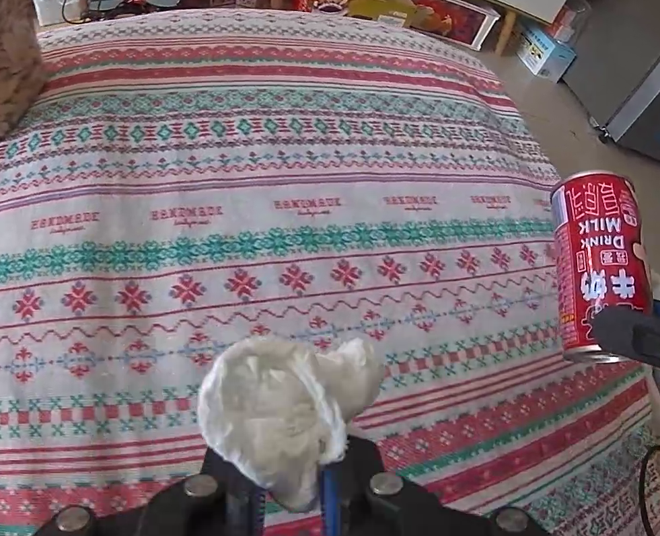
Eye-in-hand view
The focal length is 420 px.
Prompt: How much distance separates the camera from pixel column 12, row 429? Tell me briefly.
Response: The camera is separated from pixel column 12, row 429 by 13.4cm.

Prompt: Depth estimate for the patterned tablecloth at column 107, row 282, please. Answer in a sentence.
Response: The patterned tablecloth at column 107, row 282 sits 18.5cm from the camera.

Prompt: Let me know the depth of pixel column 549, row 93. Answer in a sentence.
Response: Seen from the camera, pixel column 549, row 93 lies at a depth of 119.3cm.

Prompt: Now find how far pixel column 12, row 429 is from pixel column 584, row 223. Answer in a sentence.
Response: A straight line from pixel column 584, row 223 to pixel column 12, row 429 would be 28.0cm long.

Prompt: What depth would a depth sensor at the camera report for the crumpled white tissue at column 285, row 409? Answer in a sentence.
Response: In camera coordinates, the crumpled white tissue at column 285, row 409 has a depth of 8.9cm.

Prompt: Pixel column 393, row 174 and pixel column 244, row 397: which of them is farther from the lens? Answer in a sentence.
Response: Of the pair pixel column 393, row 174 and pixel column 244, row 397, the one farther out is pixel column 393, row 174.

